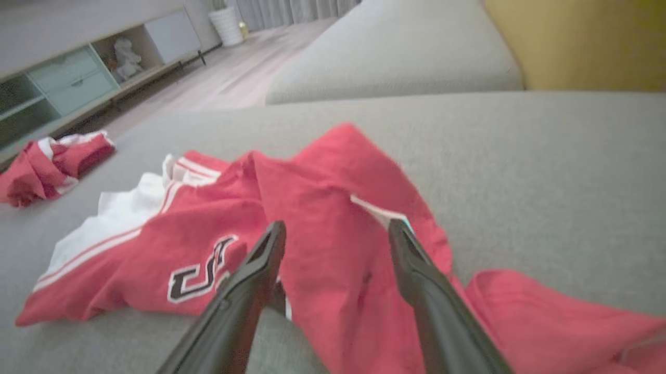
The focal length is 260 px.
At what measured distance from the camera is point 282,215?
0.408 ft

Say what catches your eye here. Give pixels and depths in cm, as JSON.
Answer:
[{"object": "low cabinet", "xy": [77, 77], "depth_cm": 162.4}, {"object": "garment", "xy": [333, 197], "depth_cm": 12.0}]

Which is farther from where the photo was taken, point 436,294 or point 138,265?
point 138,265

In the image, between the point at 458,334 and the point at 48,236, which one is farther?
the point at 48,236

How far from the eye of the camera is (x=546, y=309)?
115mm

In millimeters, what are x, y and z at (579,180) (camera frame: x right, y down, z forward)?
(182, -20, 182)

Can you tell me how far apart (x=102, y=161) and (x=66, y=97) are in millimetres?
1919

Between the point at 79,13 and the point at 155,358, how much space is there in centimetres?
294.4

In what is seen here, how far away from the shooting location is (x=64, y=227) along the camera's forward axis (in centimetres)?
28.5

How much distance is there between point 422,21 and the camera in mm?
667

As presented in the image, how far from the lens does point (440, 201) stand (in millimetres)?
191

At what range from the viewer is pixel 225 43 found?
121.30 inches

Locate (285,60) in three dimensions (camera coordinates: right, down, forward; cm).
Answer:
(-38.9, -121.8, 209.3)

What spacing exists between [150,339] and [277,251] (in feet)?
0.493

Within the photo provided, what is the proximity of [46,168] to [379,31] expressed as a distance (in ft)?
2.392

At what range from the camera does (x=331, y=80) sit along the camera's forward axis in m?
0.548

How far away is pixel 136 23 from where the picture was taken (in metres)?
1.929

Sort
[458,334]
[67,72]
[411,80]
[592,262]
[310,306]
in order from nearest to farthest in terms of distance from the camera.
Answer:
[458,334], [310,306], [592,262], [411,80], [67,72]
